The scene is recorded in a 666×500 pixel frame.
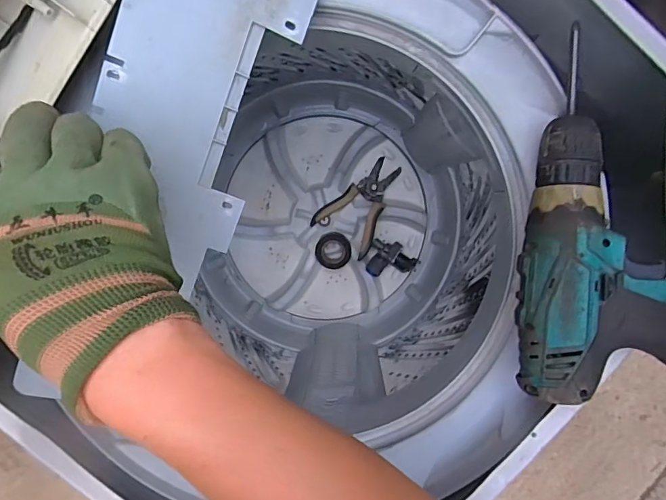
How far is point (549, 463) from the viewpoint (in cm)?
115.7

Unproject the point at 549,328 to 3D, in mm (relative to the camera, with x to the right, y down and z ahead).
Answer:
(139, 51, 306)

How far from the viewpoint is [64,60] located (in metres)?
0.31

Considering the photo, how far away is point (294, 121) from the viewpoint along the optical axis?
2.496ft

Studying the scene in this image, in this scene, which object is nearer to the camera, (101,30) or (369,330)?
(101,30)

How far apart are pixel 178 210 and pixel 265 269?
44.5 centimetres

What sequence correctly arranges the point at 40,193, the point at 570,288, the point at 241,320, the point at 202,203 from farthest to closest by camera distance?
the point at 241,320
the point at 202,203
the point at 570,288
the point at 40,193

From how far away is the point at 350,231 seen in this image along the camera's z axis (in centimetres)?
76.6

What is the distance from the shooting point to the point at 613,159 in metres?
0.46

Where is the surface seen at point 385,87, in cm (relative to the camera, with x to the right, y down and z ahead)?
(7.4, -22.8, 66.6)

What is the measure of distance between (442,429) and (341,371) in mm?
231

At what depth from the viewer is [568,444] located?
1156mm

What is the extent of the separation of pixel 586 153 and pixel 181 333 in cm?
27.4

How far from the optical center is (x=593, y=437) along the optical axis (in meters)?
1.16

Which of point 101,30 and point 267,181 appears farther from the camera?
point 267,181

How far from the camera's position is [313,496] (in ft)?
0.69

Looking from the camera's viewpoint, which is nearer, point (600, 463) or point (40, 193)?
point (40, 193)

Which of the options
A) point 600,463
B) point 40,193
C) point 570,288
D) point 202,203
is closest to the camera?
point 40,193

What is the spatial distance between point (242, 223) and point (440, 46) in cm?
49.9

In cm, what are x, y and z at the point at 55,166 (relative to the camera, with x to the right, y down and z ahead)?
(-13.0, -3.9, 22.3)

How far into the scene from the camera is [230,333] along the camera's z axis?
67.1 cm

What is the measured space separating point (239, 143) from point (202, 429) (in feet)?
1.98

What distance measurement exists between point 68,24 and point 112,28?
0.098ft
